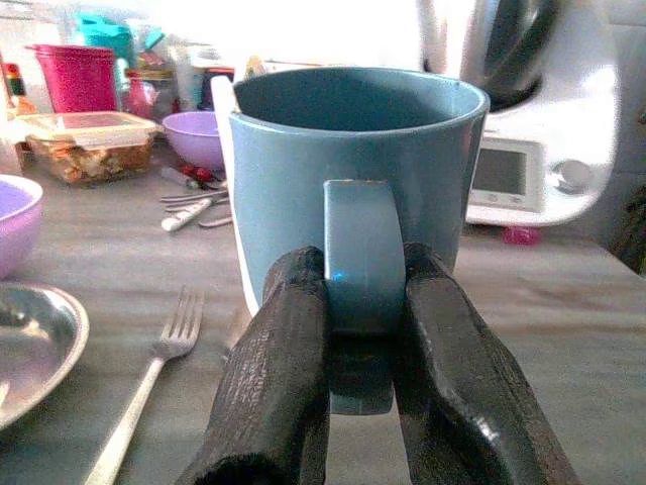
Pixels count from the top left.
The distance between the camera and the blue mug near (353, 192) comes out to 9 centimeters.
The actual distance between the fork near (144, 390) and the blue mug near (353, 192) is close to 18 centimeters.
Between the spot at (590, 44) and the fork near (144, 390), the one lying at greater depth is the spot at (590, 44).
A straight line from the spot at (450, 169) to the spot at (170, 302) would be 24 centimeters long.
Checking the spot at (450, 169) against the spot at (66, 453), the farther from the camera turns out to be the spot at (66, 453).
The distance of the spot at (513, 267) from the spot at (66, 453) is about 36 centimeters.
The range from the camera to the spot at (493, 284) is 35 centimeters.
